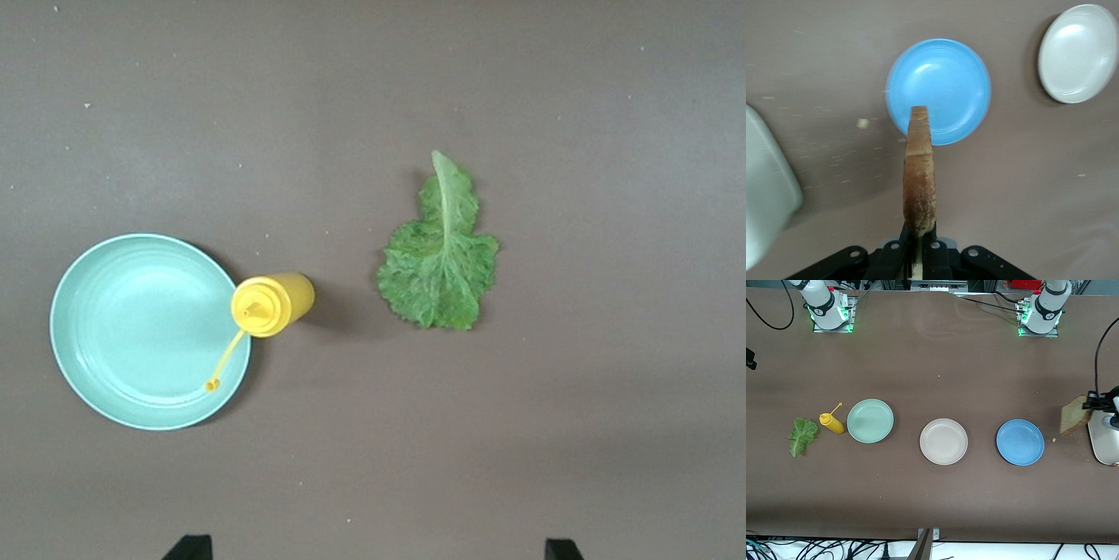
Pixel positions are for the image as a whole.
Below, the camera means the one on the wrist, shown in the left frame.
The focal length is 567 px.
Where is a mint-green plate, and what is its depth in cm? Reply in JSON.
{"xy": [148, 333], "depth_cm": 58.1}
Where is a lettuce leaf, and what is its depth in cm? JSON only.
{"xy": [441, 263], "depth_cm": 56.6}
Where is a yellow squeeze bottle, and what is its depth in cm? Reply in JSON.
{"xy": [273, 303], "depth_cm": 43.2}
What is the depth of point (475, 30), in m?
0.543
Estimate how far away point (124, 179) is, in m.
0.559
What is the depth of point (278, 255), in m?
0.576
